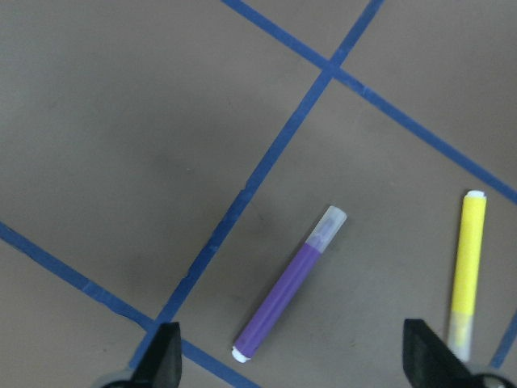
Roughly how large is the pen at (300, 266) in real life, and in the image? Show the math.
Actual size ≈ 12.5 cm
Endpoints: (236, 360), (340, 209)
Apparent size = √((340 − 236)² + (360 − 209)²) = 183 px
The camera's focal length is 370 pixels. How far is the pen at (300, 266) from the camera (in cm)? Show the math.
Depth = focal length × actual size ÷ apparent size = 370 × 12.5 ÷ 183 = 25.3 cm
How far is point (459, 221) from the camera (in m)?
0.277
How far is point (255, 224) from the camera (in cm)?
26.0
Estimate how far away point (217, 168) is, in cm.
26.1
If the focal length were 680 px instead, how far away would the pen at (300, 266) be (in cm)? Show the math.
Depth = focal length × actual size ÷ apparent size = 680 × 12.5 ÷ 183 = 46.4 cm
